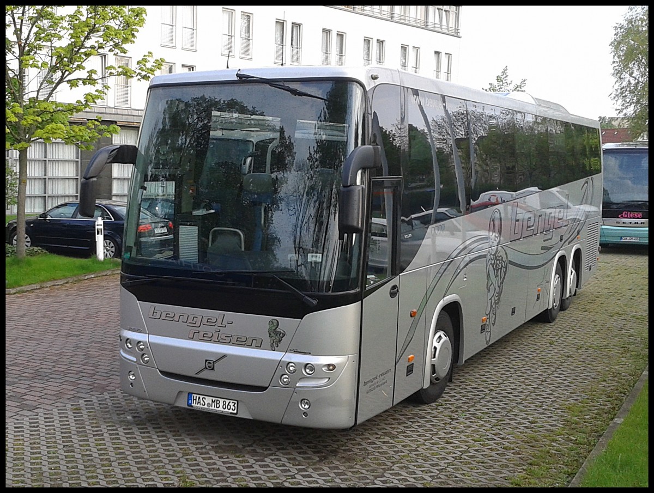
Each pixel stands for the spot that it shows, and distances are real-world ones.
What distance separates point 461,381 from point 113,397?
3.97m

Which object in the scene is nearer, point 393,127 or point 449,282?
point 393,127

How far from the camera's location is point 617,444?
6918mm

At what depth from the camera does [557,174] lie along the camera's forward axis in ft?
41.9

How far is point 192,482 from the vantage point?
6.34 metres

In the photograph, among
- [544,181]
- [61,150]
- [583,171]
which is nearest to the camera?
[544,181]

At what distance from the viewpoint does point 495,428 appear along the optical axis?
7891 mm

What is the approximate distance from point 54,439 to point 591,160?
1133 centimetres

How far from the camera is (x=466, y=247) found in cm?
911

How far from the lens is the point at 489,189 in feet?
32.1

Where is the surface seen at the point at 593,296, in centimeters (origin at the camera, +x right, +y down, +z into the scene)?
(521, 98, 1596)

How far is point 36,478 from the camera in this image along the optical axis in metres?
6.36

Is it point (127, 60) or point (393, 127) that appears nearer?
point (393, 127)

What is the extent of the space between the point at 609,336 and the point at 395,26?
43695mm

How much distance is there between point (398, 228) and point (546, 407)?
2881 mm

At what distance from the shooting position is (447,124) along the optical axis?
864cm

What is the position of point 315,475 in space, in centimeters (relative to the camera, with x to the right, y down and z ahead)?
(-9, 185, 659)

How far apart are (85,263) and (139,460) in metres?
11.7

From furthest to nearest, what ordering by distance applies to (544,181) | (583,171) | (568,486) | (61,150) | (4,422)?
(61,150), (583,171), (544,181), (4,422), (568,486)

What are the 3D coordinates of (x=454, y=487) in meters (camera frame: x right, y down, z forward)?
(1.00, 1.89, 6.39)

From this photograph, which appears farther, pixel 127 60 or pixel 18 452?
pixel 127 60

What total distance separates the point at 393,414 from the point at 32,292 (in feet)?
31.2

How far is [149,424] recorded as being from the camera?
774cm
